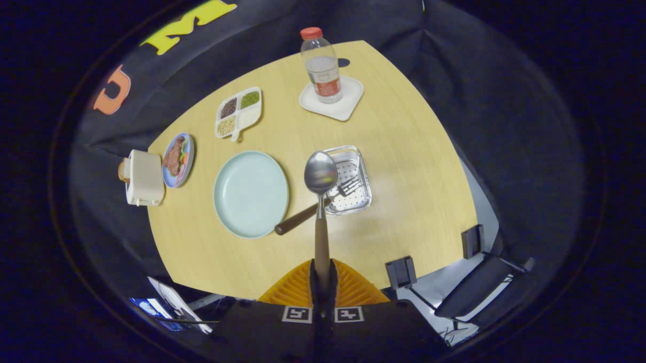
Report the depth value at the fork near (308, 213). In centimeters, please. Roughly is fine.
It's about 20 centimeters away.
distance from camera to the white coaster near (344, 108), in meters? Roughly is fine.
I'd estimate 0.35 meters.
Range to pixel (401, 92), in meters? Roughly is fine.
I'd say 0.34 meters.
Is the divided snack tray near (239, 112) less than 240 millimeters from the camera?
nope
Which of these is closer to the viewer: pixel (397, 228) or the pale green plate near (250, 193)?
Pixel (397, 228), it seems.
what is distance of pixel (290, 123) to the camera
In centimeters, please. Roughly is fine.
38 centimeters, roughly.
